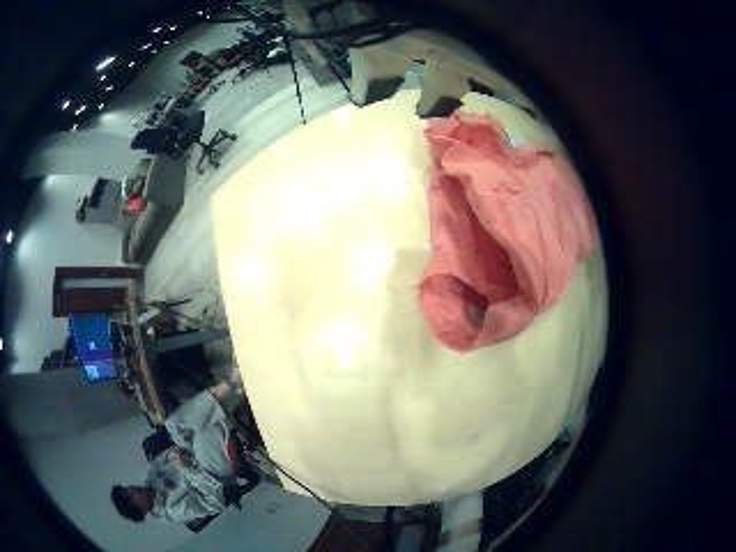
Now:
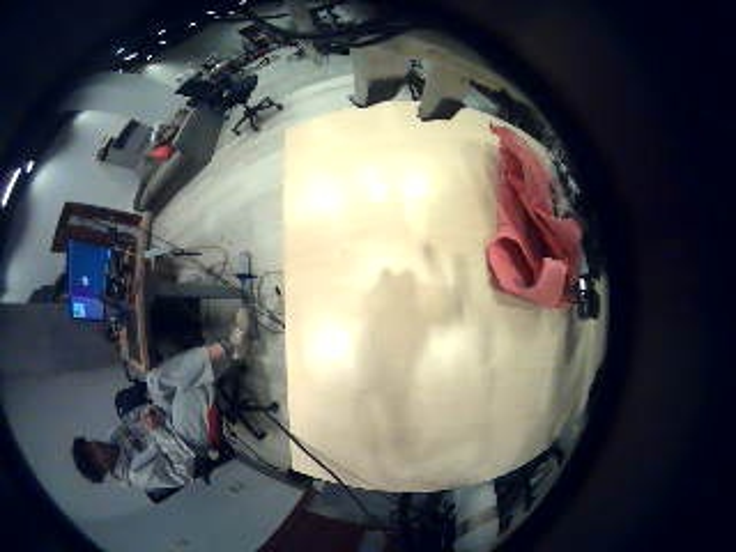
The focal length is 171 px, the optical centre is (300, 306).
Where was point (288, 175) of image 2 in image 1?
[219, 249]
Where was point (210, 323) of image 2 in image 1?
[216, 360]
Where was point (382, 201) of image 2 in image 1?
[291, 265]
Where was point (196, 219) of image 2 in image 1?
[182, 263]
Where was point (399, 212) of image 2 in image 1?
[306, 275]
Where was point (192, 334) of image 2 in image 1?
[204, 373]
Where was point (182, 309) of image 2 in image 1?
[188, 353]
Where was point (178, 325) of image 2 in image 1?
[187, 368]
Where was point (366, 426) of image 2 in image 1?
[325, 458]
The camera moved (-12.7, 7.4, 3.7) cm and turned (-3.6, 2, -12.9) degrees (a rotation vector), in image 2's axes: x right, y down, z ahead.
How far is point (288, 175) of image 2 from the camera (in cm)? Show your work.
Same point in image 1: (219, 249)
Lens distortion: too large to triangulate
Estimated depth ≈ 28.3 cm
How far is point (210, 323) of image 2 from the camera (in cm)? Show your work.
Same point in image 1: (216, 360)
Lens distortion: too large to triangulate
Estimated depth ≈ 150.7 cm
